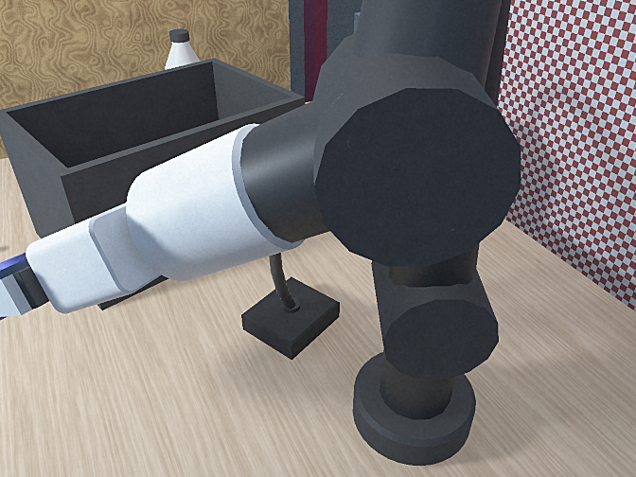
the surface at <463, 377> camera range:
0.49m.
farthest of the surface at <489, 264> and the surface at <473, 272>:
The surface at <489, 264>.
the surface at <412, 271> distance from the surface at <630, 114>:
0.46m.
Distance (the surface at <466, 96>, the surface at <463, 377>):
0.36m.
the surface at <466, 96> observed depth:
0.19m.
nearer to lens (the surface at <630, 114> / the surface at <412, 271>):
The surface at <412, 271>.
